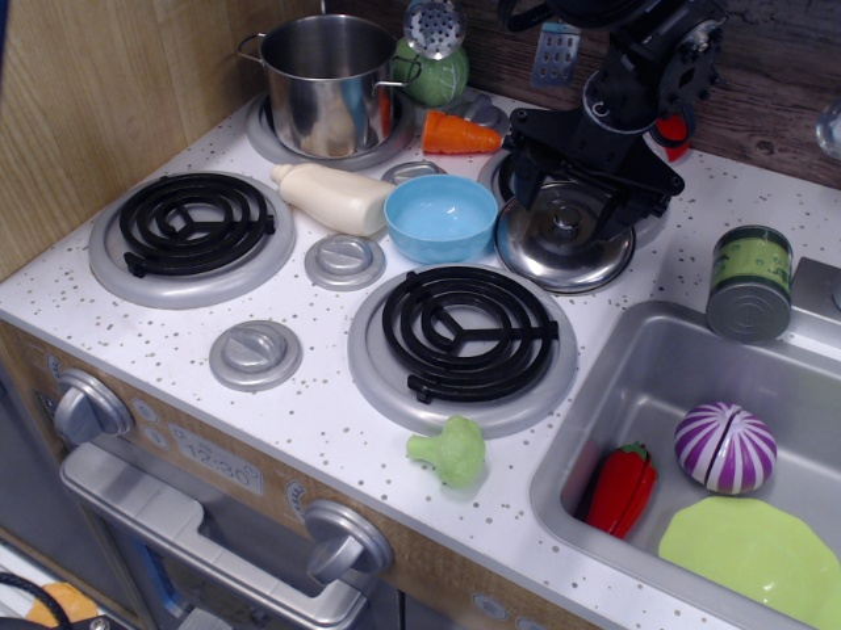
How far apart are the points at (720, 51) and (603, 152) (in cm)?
7.5
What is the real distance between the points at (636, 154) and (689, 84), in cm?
7.9
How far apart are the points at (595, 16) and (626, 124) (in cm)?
12.4
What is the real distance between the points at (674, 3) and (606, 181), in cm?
16.0
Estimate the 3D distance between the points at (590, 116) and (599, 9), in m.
0.124
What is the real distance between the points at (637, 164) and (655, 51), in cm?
11.9
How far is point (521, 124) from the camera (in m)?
0.436
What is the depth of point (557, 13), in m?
0.278
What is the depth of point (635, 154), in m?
0.434
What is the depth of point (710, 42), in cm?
32.9
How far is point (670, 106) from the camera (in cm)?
36.9
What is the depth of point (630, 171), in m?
0.430
